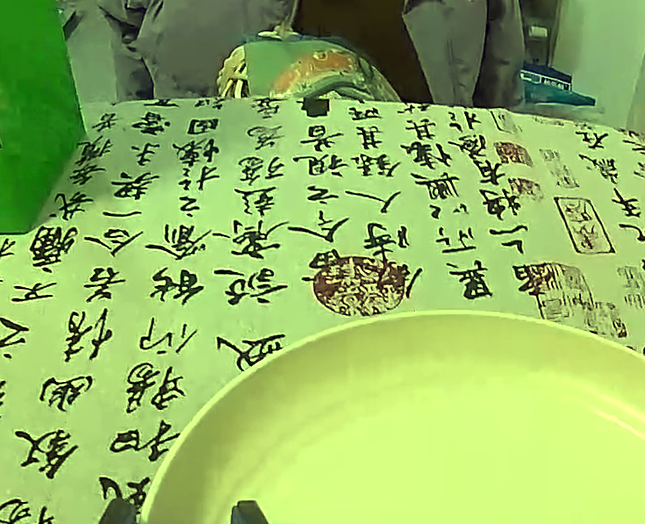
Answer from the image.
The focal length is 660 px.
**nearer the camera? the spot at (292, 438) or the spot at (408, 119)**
spot at (292, 438)

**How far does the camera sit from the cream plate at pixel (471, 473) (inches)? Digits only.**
7.5

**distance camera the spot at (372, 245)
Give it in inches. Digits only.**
11.9

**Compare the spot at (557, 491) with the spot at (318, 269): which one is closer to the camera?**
spot at (557, 491)

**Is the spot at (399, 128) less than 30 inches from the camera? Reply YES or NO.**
YES.

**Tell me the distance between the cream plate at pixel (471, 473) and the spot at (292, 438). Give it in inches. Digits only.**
2.2

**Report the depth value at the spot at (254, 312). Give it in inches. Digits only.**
10.5

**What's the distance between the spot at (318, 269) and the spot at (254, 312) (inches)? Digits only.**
1.5

